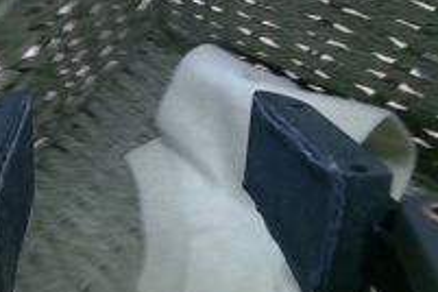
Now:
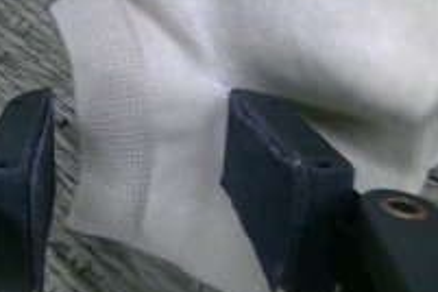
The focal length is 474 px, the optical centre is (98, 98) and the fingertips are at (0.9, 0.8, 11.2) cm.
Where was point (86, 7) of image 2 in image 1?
[147, 155]
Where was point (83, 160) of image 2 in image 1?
[146, 251]
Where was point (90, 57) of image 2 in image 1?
[150, 184]
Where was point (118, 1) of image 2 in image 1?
[167, 152]
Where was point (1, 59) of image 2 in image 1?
[91, 188]
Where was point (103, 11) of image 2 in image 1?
[158, 158]
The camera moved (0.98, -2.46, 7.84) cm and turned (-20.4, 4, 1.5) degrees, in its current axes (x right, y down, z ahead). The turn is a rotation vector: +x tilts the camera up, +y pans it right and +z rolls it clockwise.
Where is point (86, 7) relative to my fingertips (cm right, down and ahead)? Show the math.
Match in image 1: (147, 155)
Lens distortion: small
Without the rotation = (147, 155) rotated by (20.4, -4, -1.5) degrees = (113, -17)
Parallax in x = 113 - 86 = 27 px
Pixels from centre = 113 - 98 = 15 px
Depth = (focal length * move right - pixels from centre * move ahead) / parallax = (474 * 0.98 - 15 * 7.84) / 27 = (464.52 - 117.6) / 27 = 346.92 / 27 = 12.8 cm
Right of the camera = (x - centre x) * depth / focal length = (86 - 98) * 12.8 / 474 = -0.3 cm
Down from the camera = (y - centre y) * depth / focal length = (7 - 98) * 12.8 / 474 = -2.5 cm
Offset = (right, down, depth) - fingertips = (-0.3, -2.5, 12.8) - (0.9, 0.8, 11.2) = (-1.2, -3.3, 1.6) cm
Would the fingertips close on that exact spot? no
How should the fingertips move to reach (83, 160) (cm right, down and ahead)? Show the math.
Match in image 1: (146, 251)
Lens distortion: small
Without the rotation = (146, 251) rotated by (20.4, -4, -1.5) degrees = (113, 76)
Parallax in y = 76 - 160 = -84 px
Pixels from centre = 76 - 98 = -22 px
Depth = (focal length * move down - pixels from centre * move ahead) / parallax = (474 * (-2.46) - (-22) * 7.84) / (-84) = (-1166.04 - (-172.48)) / (-84) = -993.56 / (-84) = 11.8 cm
Right of the camera = (x - centre x) * depth / focal length = (83 - 98) * 11.8 / 474 = -0.4 cm
Down from the camera = (y - centre y) * depth / focal length = (160 - 98) * 11.8 / 474 = 1.5 cm
Offset = (right, down, depth) - fingertips = (-0.4, 1.5, 11.8) - (0.9, 0.8, 11.2) = (-1.3, 0.7, 0.6) cm
Would the fingertips close on that exact spot? yes
